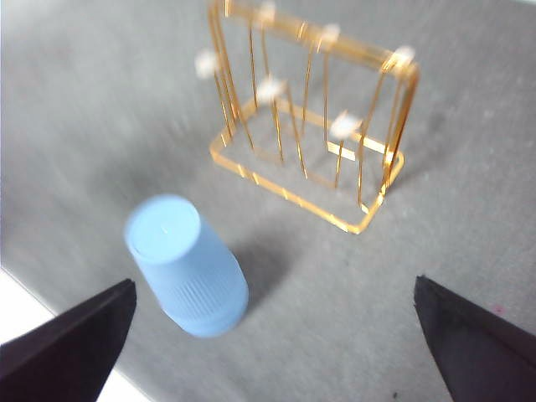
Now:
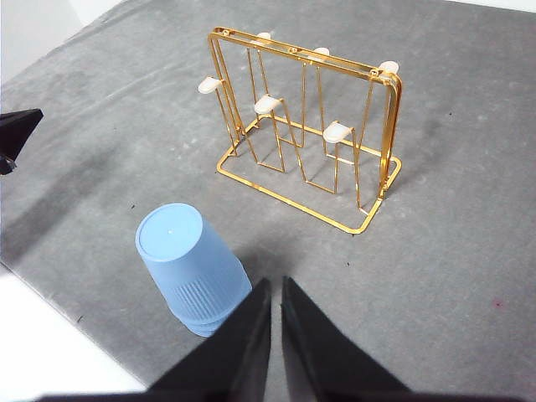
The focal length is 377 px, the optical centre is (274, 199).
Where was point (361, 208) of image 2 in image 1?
[362, 205]
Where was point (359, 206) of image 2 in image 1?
[360, 202]
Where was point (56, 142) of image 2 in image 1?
[38, 119]
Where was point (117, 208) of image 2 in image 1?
[104, 194]
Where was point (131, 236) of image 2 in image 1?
[120, 228]
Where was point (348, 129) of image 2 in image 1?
[358, 126]
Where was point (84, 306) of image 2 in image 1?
[71, 301]
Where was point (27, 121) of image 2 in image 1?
moved
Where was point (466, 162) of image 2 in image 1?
[471, 161]
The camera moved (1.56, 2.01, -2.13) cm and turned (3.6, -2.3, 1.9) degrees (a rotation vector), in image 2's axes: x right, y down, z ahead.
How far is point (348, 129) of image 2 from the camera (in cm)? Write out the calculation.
In image 1: (358, 126)
Lens distortion: small
Without the rotation = (358, 126) rotated by (-3.6, 2.3, -1.9) degrees = (371, 147)
Disparity in x = 371 - 348 = 23 px
Pixels from centre = 371 - 274 = 97 px
Depth = (focal length × move right - pixels from centre × move ahead) / disparity = (377 × 1.56 - 97 × (-2.13)) / 23 = (588.12 - (-206.61)) / 23 = 794.73 / 23 = 34.6 cm
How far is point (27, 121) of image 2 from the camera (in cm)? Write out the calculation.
In image 1: it moved, so can't triangulate
Depth ≈ 44.6 cm
